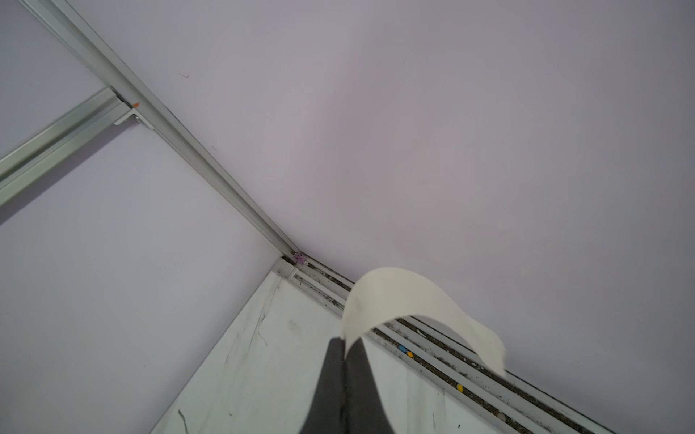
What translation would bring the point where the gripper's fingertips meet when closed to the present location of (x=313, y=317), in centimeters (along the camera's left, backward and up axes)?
(5.4, -35.6, -13.3)

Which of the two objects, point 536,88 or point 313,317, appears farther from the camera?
point 313,317

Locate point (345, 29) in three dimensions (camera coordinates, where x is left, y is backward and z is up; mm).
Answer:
(-1, -106, 74)

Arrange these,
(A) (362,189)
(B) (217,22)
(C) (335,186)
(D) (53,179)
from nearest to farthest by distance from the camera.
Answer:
(B) (217,22), (A) (362,189), (C) (335,186), (D) (53,179)

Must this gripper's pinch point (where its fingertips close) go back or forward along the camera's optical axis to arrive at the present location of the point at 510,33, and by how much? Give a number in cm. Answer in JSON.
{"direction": "back", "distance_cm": 1.8}

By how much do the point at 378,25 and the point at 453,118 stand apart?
1.90 inches

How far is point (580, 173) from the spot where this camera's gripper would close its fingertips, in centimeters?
11.5

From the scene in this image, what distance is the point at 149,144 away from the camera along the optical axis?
359 mm

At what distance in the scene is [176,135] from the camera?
359 millimetres

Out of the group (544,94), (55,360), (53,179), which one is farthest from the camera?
(55,360)

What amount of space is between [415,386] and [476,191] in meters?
0.307

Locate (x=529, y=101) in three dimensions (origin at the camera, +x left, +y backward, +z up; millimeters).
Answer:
(-67, -88, 37)

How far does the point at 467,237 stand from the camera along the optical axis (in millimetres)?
170

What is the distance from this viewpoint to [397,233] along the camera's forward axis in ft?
0.741

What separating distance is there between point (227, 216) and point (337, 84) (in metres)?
0.418

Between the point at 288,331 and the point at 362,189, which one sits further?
the point at 288,331

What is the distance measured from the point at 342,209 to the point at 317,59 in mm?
151

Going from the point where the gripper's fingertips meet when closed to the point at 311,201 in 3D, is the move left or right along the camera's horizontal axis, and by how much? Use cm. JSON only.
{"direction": "left", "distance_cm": 3.7}

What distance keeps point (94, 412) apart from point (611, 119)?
2.161 ft

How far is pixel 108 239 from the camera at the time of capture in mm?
349

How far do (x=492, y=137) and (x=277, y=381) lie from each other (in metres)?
0.457

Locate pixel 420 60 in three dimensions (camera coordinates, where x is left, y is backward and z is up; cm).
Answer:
(-3.1, -9.8, 5.7)

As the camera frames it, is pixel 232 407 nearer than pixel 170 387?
Yes

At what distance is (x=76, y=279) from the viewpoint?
33.4 centimetres

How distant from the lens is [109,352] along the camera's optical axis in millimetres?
383

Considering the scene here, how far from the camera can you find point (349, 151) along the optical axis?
0.567 ft

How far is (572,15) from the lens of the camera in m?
0.066
